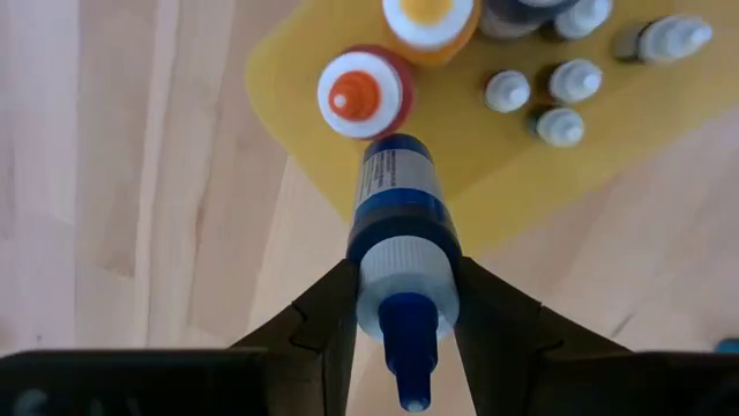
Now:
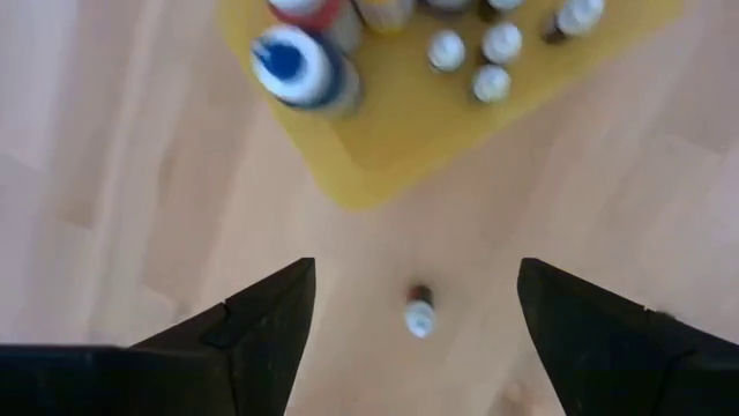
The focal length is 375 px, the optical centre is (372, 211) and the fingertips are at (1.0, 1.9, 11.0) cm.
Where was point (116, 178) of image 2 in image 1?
[148, 229]
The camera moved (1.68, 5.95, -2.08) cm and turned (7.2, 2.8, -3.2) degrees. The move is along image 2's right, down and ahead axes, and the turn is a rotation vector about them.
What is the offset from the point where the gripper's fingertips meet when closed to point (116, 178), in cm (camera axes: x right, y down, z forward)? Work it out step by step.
Same point in image 1: (148, 229)
Lens distortion: small
Without the rotation = (148, 229) rotated by (-7.2, -2.8, 3.2) degrees = (117, 264)
Shift in y = 264 − 178 = 86 px
Pixels from centre = 264 − 211 = 53 px
Depth = (focal length × move down − pixels from centre × move ahead) ÷ shift = (375 × 5.95 − 53 × (-2.08)) ÷ 86 = (2231.25 − (-110.24)) ÷ 86 = 2341.49 ÷ 86 = 27.2 cm
Right of the camera ≈ -18.9 cm
Down from the camera ≈ -2.4 cm
From the fingertips = (right, down, depth) − fingertips = (-18.9, -2.4, 27.2) − (1.0, 1.9, 11.0) = (-19.9, -4.3, 16.2) cm
Between the fingers? no
